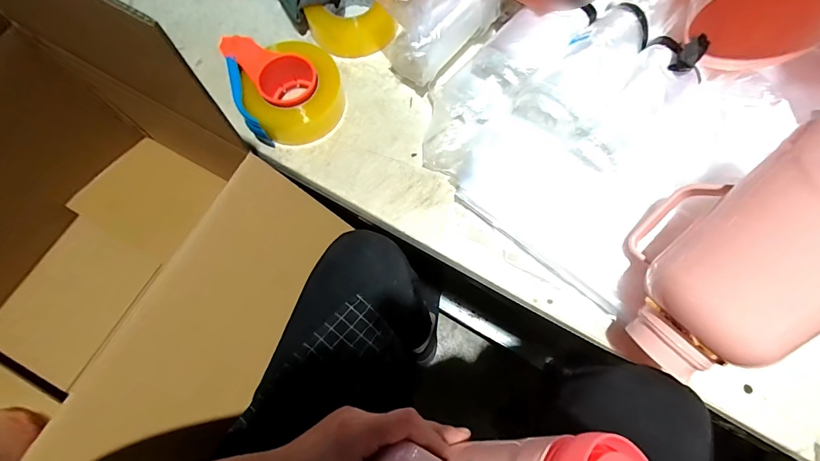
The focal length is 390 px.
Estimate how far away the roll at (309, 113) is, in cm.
52.4
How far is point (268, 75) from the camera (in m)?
0.495
